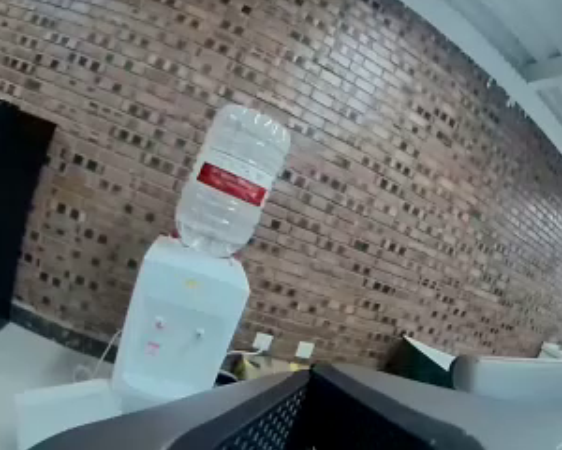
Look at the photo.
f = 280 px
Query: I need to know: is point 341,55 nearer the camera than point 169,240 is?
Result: no
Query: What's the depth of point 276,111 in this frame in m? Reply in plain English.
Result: The distance from the camera to point 276,111 is 1.23 m.
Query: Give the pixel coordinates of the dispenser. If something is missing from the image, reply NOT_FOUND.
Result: 186,308
